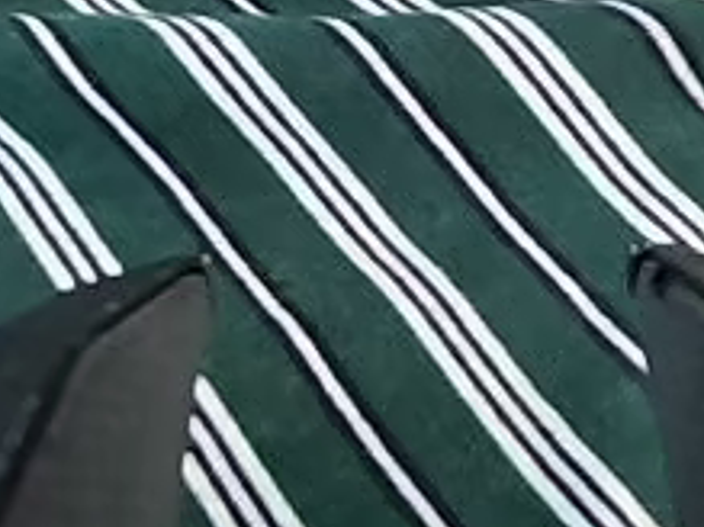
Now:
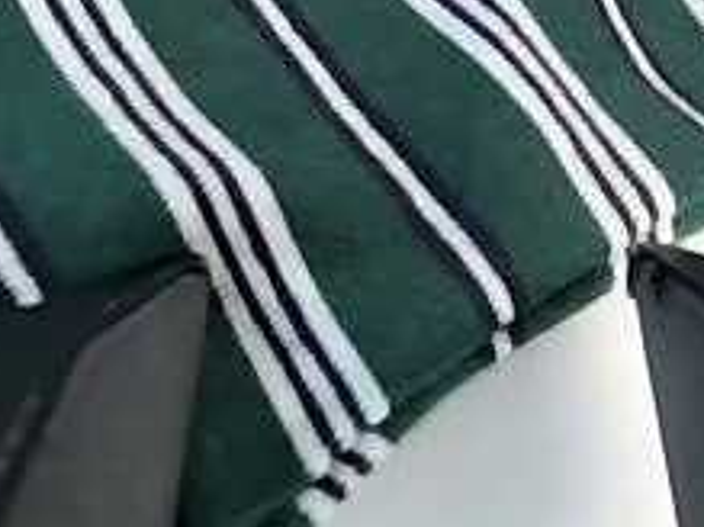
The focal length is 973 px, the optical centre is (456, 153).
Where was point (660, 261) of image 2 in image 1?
on the gripper
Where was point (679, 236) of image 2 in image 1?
out of view
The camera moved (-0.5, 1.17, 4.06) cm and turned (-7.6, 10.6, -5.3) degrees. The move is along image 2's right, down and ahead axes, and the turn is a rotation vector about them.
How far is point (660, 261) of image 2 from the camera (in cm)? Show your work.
Same point in image 1: it moves with the camera, so can't triangulate
Estimated depth: about 9.3 cm
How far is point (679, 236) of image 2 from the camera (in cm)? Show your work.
Same point in image 1: out of view, so can't triangulate
Estimated depth: about 12.1 cm
